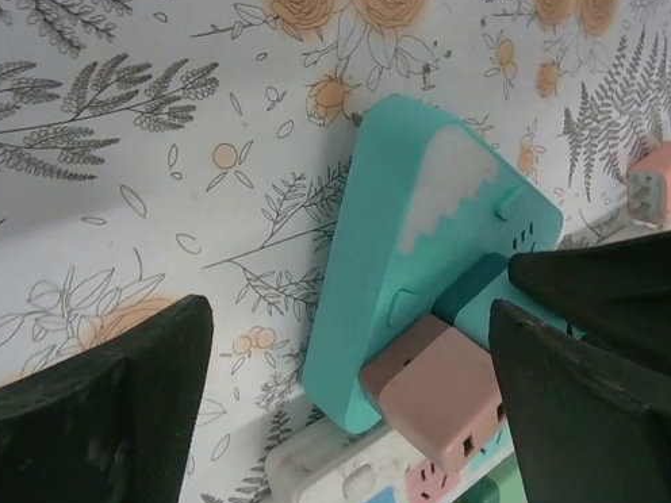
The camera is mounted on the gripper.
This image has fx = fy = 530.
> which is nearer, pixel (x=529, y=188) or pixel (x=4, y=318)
pixel (x=4, y=318)
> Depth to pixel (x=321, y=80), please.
20.2cm
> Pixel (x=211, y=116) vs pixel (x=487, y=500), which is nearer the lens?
pixel (x=211, y=116)
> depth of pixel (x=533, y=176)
29.4cm
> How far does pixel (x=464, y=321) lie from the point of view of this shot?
20.7cm
